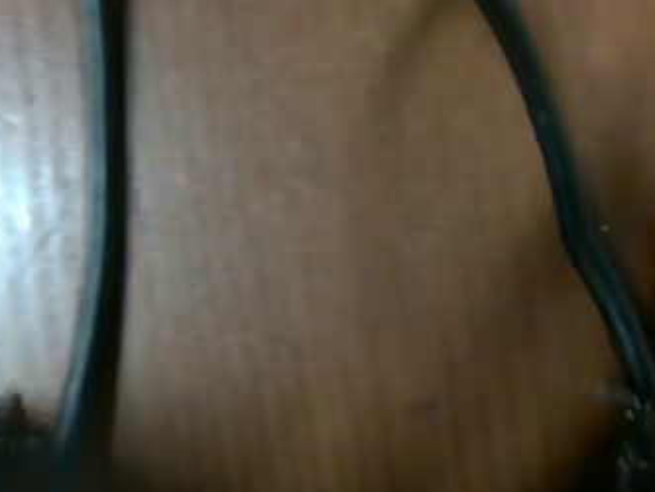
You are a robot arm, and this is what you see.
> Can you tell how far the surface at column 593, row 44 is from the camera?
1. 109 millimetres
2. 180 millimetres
1.
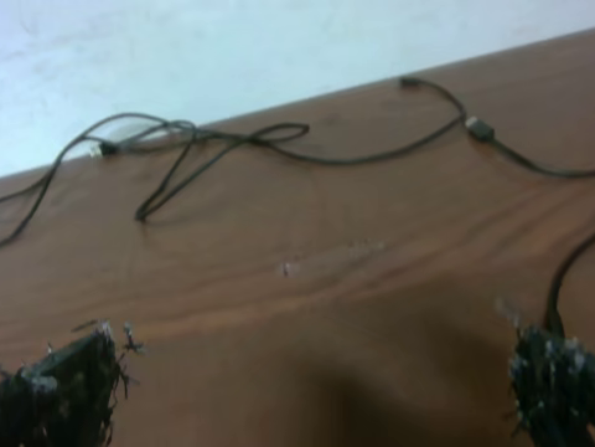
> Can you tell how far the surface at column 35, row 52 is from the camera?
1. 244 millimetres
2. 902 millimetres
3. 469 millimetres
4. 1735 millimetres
3.
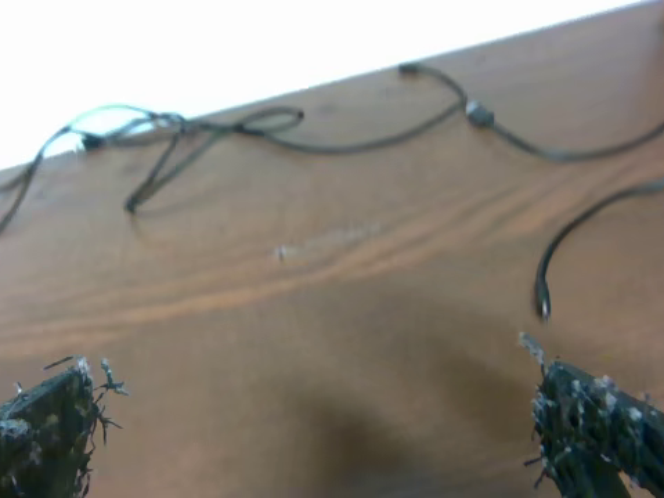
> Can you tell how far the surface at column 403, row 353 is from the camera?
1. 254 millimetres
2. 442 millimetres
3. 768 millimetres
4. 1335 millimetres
1.
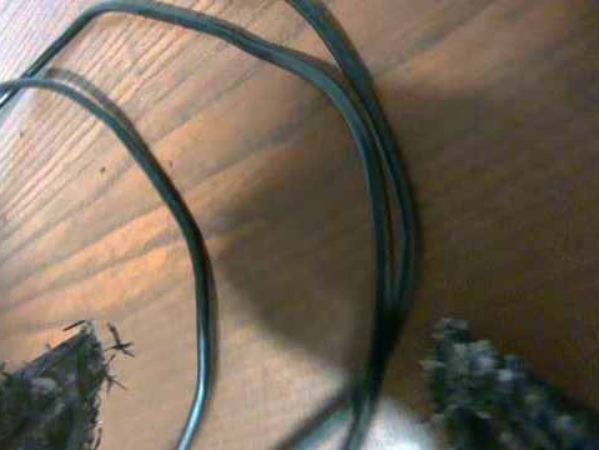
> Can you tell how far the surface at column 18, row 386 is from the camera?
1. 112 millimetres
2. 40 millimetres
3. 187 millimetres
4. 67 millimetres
4.
